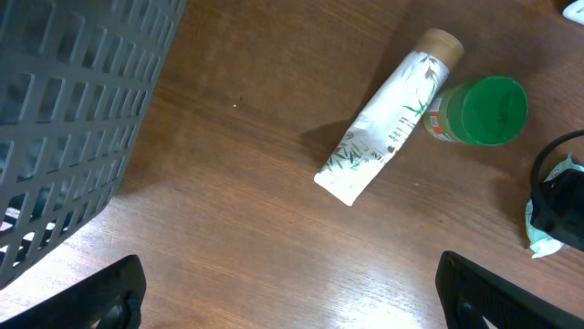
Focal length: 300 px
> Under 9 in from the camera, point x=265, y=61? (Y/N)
N.
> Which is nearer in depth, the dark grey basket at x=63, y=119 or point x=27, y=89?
Point x=27, y=89.
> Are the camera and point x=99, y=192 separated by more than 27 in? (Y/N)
N.
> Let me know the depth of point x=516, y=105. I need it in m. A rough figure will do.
0.28 m.
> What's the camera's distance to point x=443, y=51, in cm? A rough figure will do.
30 cm.
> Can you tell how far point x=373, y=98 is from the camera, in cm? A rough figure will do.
35 cm.
